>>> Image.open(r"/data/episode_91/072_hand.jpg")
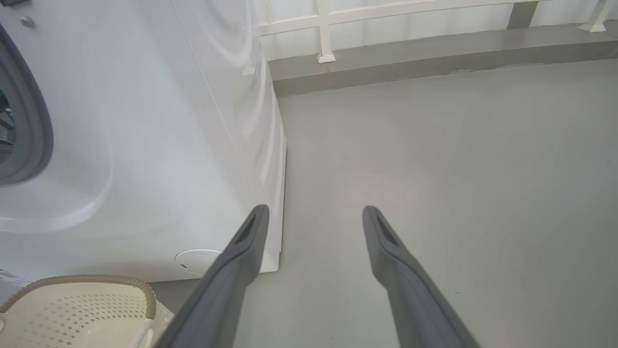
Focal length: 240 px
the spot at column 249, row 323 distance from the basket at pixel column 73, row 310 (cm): 32.6
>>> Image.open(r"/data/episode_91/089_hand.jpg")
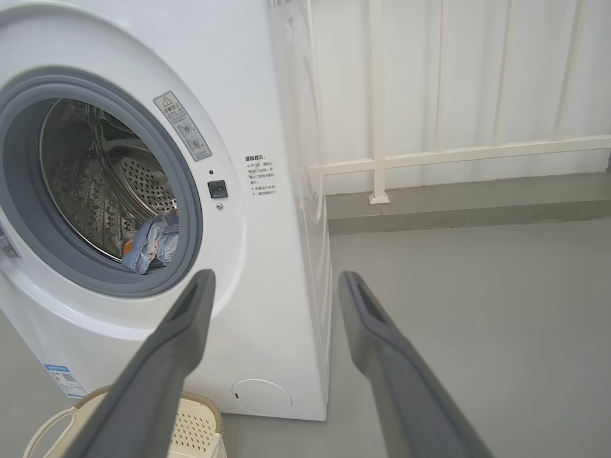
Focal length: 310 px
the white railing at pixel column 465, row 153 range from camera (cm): 122.6
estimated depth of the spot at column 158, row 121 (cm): 35.9
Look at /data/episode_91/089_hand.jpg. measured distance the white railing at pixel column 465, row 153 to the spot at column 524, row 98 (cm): 24.3
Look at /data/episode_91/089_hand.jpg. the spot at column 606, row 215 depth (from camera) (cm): 111.7
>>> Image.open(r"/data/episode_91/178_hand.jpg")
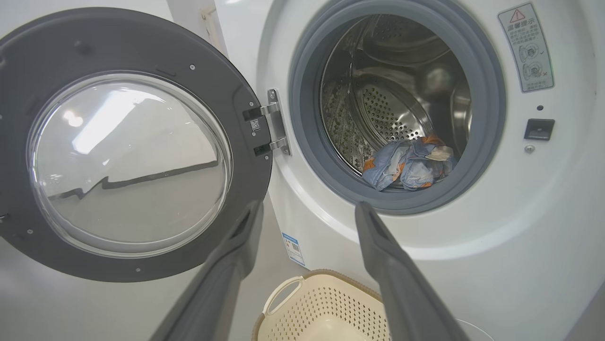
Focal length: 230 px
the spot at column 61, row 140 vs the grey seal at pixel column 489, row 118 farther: spot at column 61, row 140
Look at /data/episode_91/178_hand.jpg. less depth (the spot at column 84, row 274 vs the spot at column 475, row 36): spot at column 475, row 36
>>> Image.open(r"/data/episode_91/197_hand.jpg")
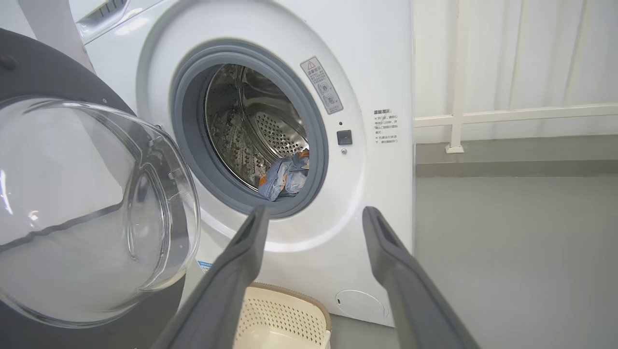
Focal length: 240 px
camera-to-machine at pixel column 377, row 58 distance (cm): 28.1
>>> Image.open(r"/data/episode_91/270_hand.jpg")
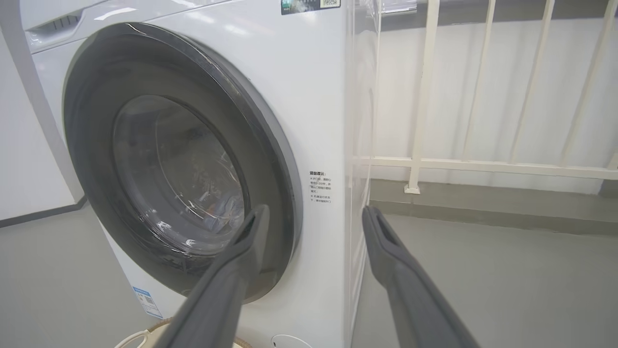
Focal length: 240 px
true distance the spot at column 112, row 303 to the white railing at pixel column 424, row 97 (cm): 145.5
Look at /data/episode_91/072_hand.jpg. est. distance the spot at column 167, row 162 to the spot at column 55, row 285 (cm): 35.2
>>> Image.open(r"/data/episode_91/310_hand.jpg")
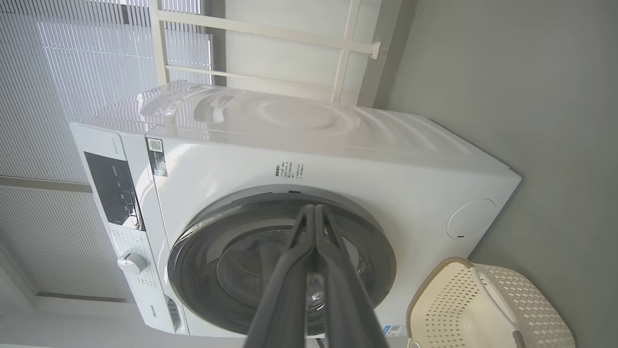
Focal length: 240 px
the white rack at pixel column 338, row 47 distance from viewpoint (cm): 115.9
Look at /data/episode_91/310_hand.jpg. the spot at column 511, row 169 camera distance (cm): 50.3
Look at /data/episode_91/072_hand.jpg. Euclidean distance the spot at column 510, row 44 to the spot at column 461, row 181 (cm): 79.4
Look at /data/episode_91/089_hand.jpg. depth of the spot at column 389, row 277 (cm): 98.3
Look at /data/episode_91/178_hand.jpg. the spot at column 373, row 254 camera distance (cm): 8.1
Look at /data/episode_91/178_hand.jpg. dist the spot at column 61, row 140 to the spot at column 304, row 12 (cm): 39.7
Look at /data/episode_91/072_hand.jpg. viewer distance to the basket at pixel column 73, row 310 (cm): 41.1
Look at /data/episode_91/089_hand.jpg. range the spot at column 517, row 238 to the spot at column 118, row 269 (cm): 118.2
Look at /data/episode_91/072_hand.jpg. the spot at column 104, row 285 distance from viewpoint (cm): 36.4
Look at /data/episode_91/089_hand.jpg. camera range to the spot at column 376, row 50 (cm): 111.3
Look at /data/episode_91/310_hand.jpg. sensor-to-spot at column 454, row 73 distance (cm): 70.8
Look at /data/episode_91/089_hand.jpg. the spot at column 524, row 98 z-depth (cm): 116.3
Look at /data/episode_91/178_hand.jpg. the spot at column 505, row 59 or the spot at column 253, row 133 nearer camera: spot at column 505, row 59
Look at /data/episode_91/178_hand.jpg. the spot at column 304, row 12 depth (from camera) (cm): 34.2
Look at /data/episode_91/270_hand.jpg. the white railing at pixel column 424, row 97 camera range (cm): 105.7
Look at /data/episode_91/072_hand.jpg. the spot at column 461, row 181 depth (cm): 57.4
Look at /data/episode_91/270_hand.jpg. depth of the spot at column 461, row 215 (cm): 106.2
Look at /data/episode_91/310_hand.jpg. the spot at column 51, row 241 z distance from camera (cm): 171.7
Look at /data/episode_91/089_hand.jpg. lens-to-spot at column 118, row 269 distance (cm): 53.2
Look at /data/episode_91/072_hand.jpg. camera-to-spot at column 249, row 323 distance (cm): 41.9
